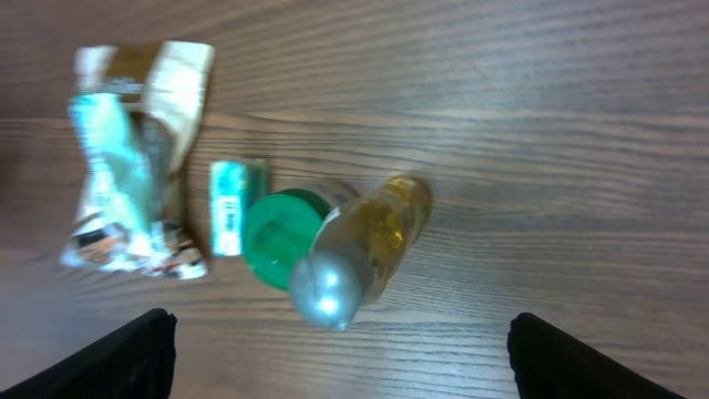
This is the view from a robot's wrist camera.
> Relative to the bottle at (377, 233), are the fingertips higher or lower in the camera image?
Lower.
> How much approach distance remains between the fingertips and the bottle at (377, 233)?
7.8 centimeters.
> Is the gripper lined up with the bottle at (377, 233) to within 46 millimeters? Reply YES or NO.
YES.
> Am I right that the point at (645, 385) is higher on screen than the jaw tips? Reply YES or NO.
NO.
